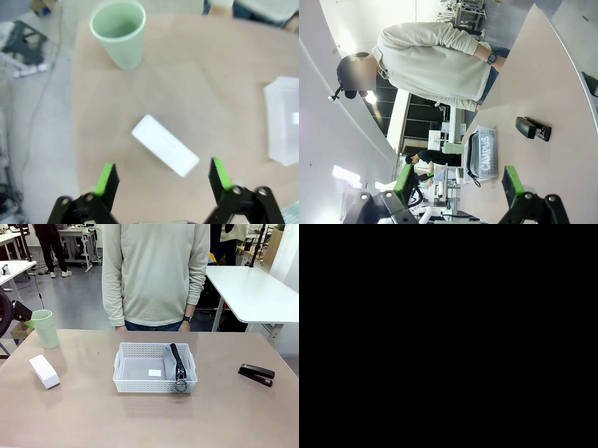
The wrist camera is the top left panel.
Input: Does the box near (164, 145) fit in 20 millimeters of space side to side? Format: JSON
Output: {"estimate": false}
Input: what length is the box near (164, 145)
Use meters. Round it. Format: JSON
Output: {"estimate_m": 0.13}
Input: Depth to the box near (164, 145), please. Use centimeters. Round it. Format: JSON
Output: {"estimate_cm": 31}
